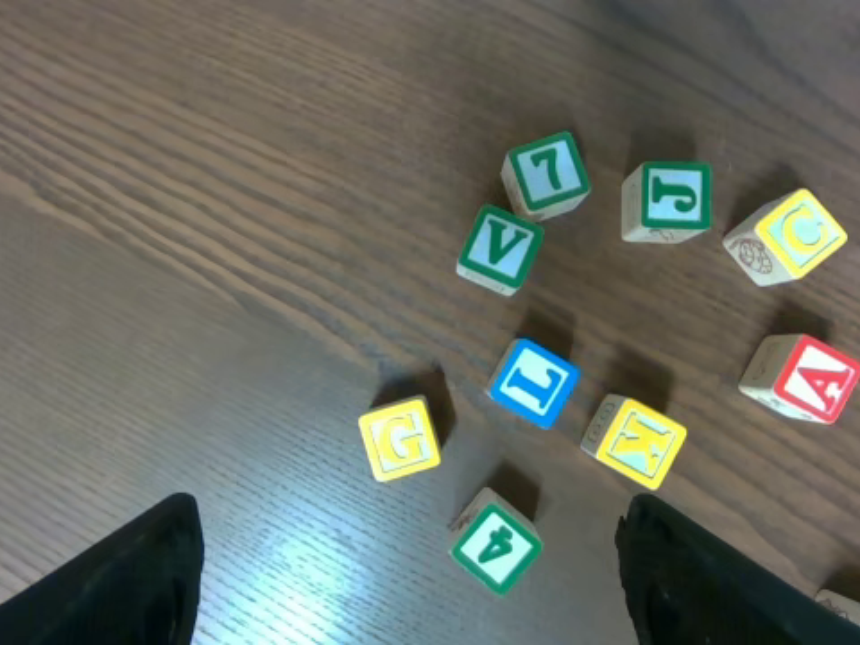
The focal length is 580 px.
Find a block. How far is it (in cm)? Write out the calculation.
Pixel: (635, 439)
Edge pixels: (616, 471), (649, 409)
Size in pixels = √((649 − 616)² + (471 − 409)²) = 70 px
Physical size ≈ 3.0 cm
Distance = focal length × physical size / size in pixels = 580 × 3.0 / 70 = 24.9 cm
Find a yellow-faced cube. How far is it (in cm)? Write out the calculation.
Pixel: (398, 436)
Edge pixels: (390, 405), (410, 474)
Size in pixels = √((410 − 390)² + (474 − 405)²) = 72 px
Physical size ≈ 3.1 cm
Distance = focal length × physical size / size in pixels = 580 × 3.1 / 72 = 25.0 cm
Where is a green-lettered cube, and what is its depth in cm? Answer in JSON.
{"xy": [665, 194], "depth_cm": 25.4}
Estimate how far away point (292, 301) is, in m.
0.29
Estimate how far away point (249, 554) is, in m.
0.29
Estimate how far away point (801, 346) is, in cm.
24.7
